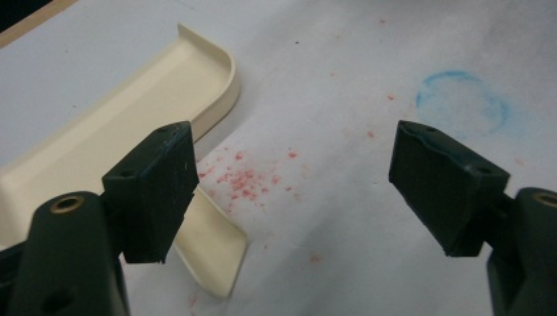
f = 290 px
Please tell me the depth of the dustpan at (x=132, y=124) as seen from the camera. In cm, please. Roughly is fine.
20 cm.

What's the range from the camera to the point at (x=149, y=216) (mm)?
74 mm.

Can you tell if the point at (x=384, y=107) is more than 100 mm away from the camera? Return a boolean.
True

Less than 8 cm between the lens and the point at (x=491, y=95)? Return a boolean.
False

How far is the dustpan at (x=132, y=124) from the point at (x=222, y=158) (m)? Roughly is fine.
0.08 m.

